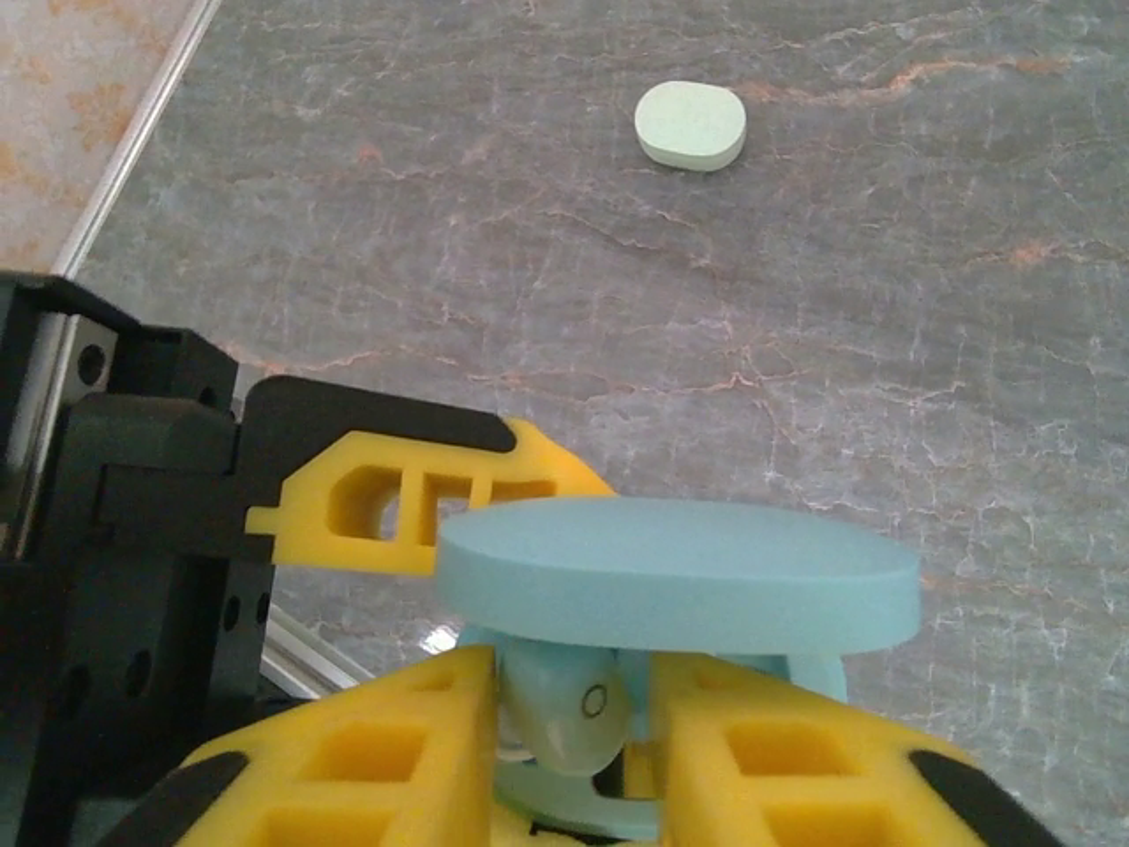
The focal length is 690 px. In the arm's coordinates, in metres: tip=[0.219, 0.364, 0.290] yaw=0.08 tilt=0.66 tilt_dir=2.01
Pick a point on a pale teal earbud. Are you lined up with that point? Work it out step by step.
Pale teal earbud: pixel (565, 720)
Going straight down, the gripper lands at: (574, 677)
Offset right in the picture ≈ 0.001 m
Offset up in the picture ≈ -0.004 m
Picture right, in the arm's axes = (cos(yaw), sin(yaw)) = (cos(0.08), sin(0.08)) = (0.997, 0.080)
Picture up, in the arm's axes = (-sin(yaw), cos(yaw)) = (-0.080, 0.997)
Move = offset right × picture right + offset up × picture up = 0.001 × (0.997, 0.080) + (-0.004) × (-0.080, 0.997) = (0.001, -0.004) m
New position = tip + move = (0.219, 0.364) + (0.001, -0.004) = (0.220, 0.360) m
Distance to move = √(0.001² + (-0.004)²) = 0.004 m
Lined up (within 0.02 m)? 0.004 < 0.02, so yes
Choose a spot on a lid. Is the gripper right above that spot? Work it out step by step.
Lid: pixel (680, 572)
Going straight down, the gripper lands at: (574, 677)
Offset right in the picture ≈ 0.017 m
Offset up in the picture ≈ 0.016 m
Picture right, in the arm's axes = (cos(yaw), sin(yaw)) = (cos(0.08), sin(0.08)) = (0.997, 0.080)
Picture up, in the arm's axes = (-sin(yaw), cos(yaw)) = (-0.080, 0.997)
Move = offset right × picture right + offset up × picture up = 0.017 × (0.997, 0.080) + 0.016 × (-0.080, 0.997) = (0.016, 0.017) m
New position = tip + move = (0.219, 0.364) + (0.016, 0.017) = (0.235, 0.381) m
Distance to move = √(0.016² + 0.017²) = 0.023 m
Lined up (within 0.02 m)? 0.023 ≥ 0.02, so no
